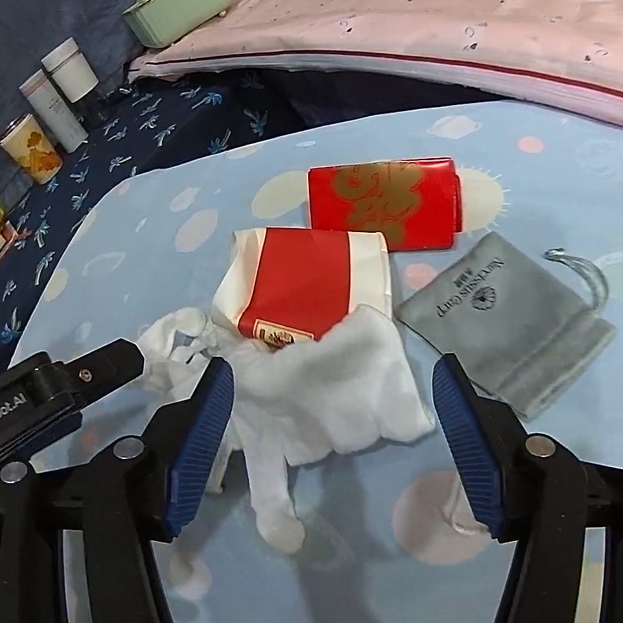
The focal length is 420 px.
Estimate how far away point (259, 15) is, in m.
0.606
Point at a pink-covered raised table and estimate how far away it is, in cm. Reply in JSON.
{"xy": [533, 6], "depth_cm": 34.2}
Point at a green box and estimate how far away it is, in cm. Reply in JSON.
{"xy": [176, 3], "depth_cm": 61.3}
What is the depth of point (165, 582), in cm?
16.6
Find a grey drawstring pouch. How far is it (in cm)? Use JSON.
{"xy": [506, 336], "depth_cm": 19.4}
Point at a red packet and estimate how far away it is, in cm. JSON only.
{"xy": [385, 204], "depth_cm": 24.5}
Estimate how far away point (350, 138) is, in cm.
34.5
